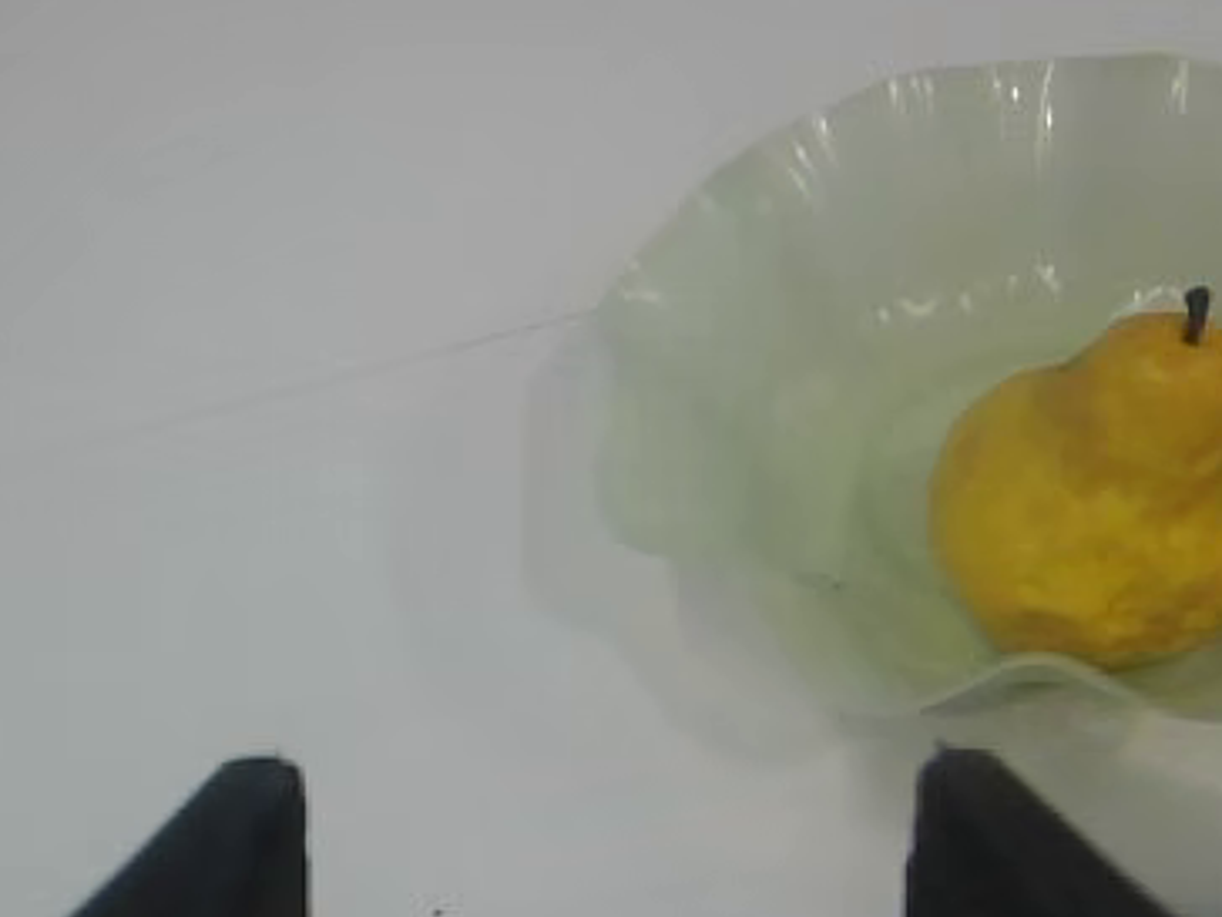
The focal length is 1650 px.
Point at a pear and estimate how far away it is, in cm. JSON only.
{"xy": [1109, 492], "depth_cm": 34.3}
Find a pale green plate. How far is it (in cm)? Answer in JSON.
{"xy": [770, 357], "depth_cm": 45.1}
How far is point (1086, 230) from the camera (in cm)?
46.0
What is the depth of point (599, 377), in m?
0.485
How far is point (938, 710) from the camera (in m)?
0.387
